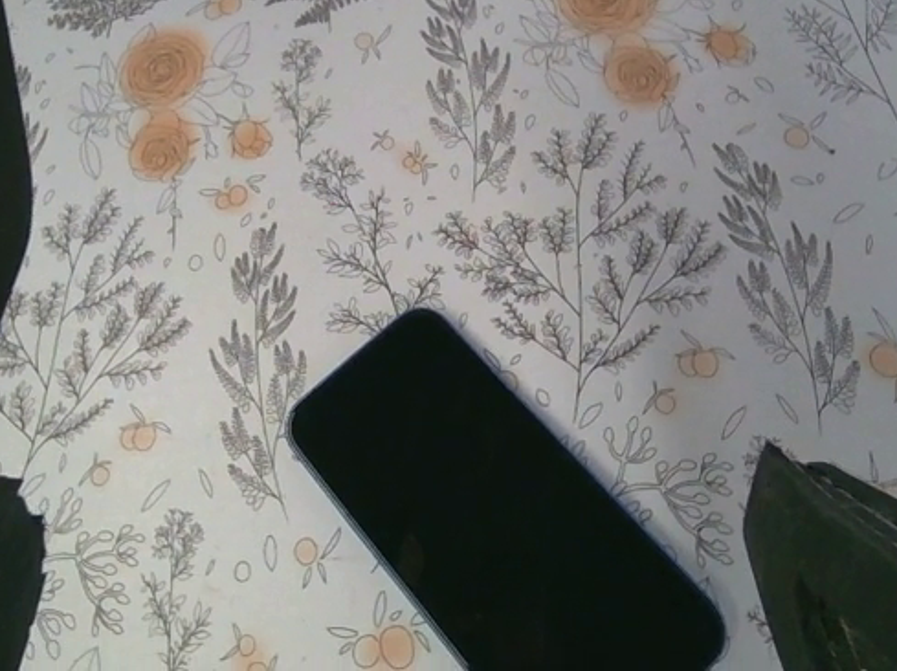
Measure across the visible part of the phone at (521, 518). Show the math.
Real span ~ 7.0 cm
Opposite edges: (423, 611), (582, 462)
Span in pixels = sqrt((582 - 423)**2 + (611 - 462)**2) = 218 px
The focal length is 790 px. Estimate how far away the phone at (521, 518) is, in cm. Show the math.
Depth = focal length * real span / span in pixels = 790 * 7.0 / 218 = 25.4 cm
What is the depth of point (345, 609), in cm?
26.0
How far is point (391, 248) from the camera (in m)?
0.305
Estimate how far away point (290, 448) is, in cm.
28.1
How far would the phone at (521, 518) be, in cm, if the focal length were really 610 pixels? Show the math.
Depth = focal length * real span / span in pixels = 610 * 7.0 / 218 = 19.6 cm
